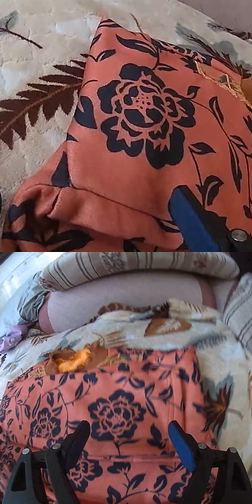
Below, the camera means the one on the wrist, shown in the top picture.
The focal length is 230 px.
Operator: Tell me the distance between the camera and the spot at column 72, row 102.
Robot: ~16.3 centimeters
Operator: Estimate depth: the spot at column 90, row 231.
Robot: ~11.6 centimeters
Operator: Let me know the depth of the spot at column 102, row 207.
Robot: ~10.7 centimeters
